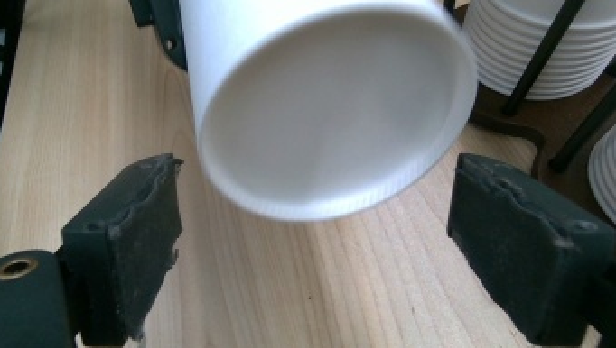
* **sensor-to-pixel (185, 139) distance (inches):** 10
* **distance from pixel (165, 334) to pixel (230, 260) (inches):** 2
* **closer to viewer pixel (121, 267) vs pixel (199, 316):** pixel (121, 267)
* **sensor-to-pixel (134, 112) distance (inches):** 10
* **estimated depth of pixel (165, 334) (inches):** 7
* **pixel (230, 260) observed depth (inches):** 8
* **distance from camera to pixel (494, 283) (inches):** 3
